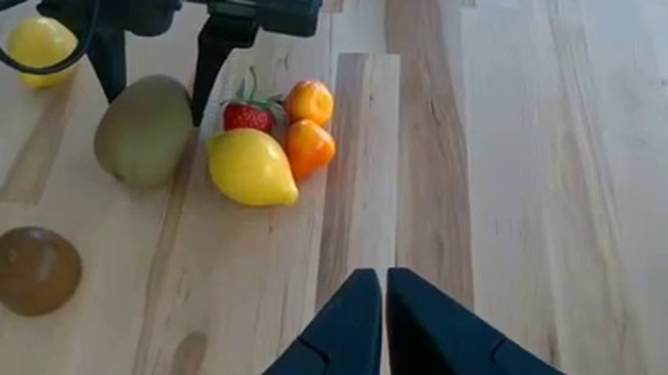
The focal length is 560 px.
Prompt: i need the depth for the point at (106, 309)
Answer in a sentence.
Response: It's about 0.316 meters away.

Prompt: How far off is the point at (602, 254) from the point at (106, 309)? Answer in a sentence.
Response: That's roughly 0.284 meters.

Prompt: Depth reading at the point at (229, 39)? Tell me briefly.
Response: Roughly 0.308 meters from the viewpoint.

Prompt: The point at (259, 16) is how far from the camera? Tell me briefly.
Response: Roughly 0.298 meters from the viewpoint.

